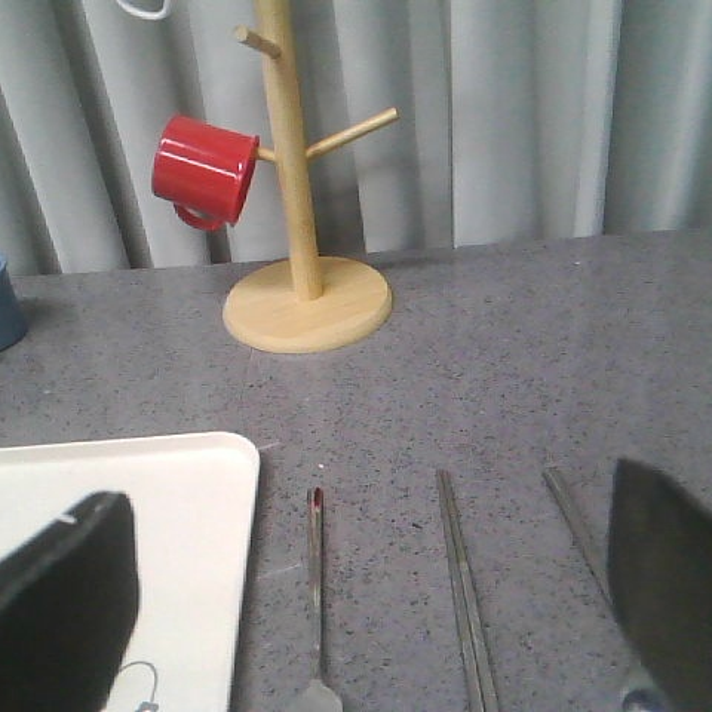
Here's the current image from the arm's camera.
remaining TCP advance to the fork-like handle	12 inches
